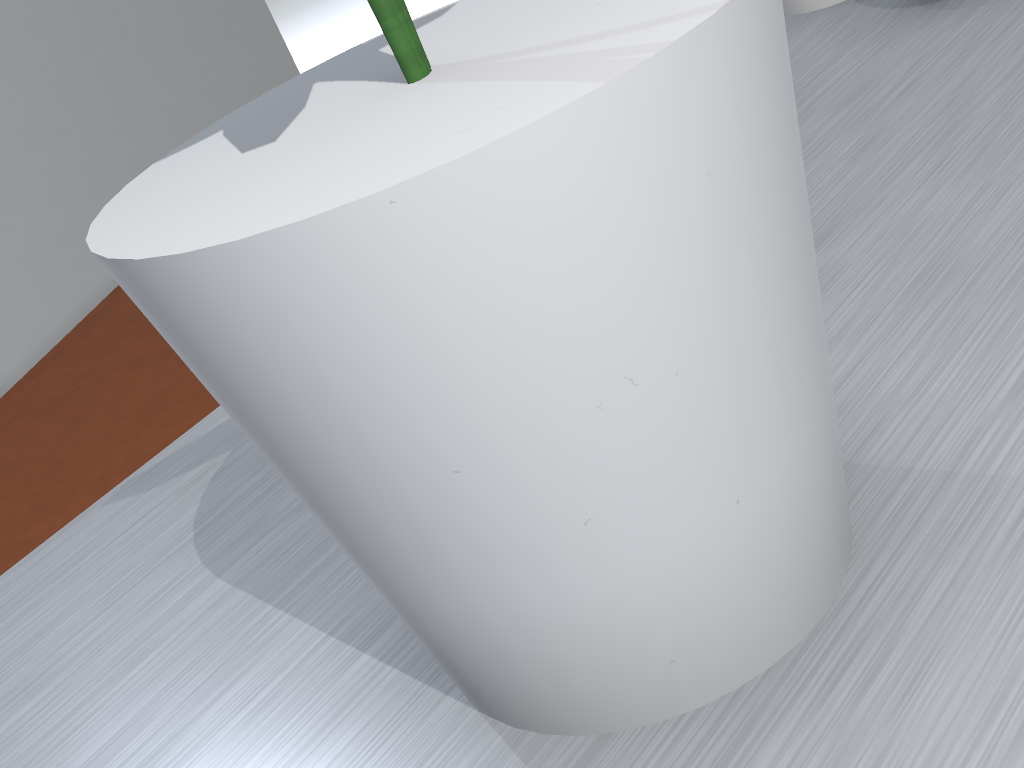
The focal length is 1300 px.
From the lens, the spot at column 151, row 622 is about 36.2cm away.
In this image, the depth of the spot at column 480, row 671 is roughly 25.0cm.
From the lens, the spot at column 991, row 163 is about 40.3cm away.
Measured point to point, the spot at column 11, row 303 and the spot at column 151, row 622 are 371.8cm apart.
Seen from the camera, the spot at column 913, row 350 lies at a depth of 32.6cm.
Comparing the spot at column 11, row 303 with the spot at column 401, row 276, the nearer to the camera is the spot at column 401, row 276.
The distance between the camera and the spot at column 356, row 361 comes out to 19.8cm.
